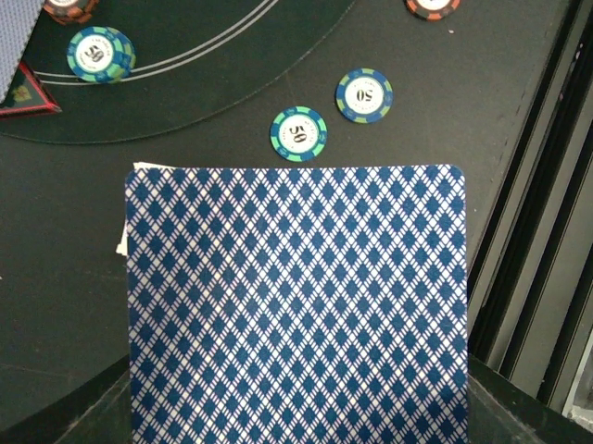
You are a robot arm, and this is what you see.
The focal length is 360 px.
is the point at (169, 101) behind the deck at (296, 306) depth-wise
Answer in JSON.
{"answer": true}
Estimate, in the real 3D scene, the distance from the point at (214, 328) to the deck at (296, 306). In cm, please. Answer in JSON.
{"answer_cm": 1.5}
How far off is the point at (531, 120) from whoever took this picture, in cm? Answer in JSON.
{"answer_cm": 26.2}
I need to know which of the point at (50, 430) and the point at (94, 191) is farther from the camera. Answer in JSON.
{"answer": "point at (94, 191)"}
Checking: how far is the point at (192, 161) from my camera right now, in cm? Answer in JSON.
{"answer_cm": 26.2}
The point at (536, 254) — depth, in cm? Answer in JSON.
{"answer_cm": 25.0}
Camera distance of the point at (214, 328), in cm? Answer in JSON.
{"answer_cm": 6.3}
